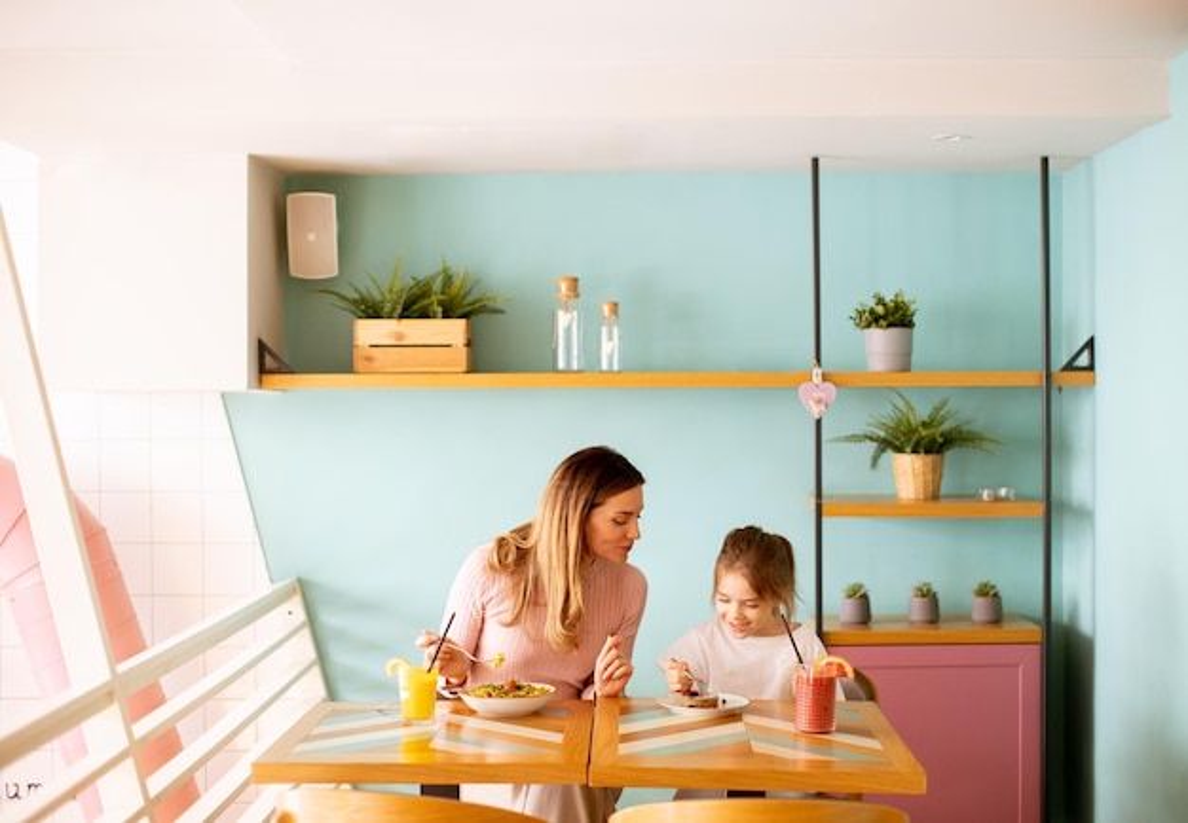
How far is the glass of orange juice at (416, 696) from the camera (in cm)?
290.6
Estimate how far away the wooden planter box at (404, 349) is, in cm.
417.6
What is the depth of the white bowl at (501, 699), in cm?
292.6
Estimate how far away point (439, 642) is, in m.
3.073
